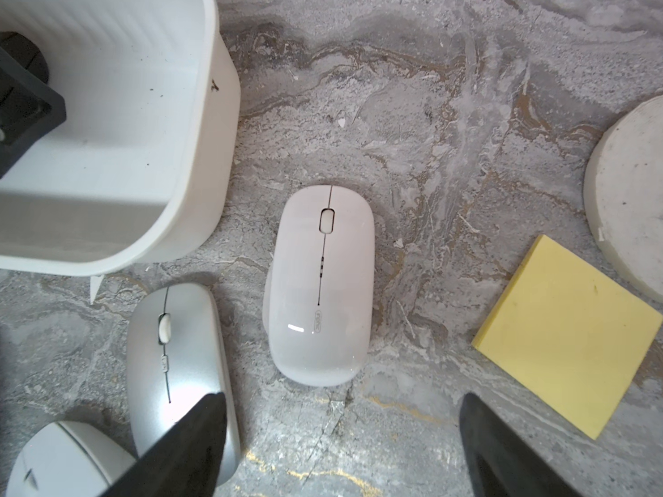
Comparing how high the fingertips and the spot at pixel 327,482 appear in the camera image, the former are higher.
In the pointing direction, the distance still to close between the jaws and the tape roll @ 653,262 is 8.6 cm.
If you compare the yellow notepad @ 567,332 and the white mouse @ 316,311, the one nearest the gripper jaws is the white mouse.
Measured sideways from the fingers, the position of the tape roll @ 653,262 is 17.6 cm right.
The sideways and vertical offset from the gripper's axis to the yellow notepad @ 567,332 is 12.6 cm right and 3.3 cm down.
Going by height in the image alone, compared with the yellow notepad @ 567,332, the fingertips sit lower.
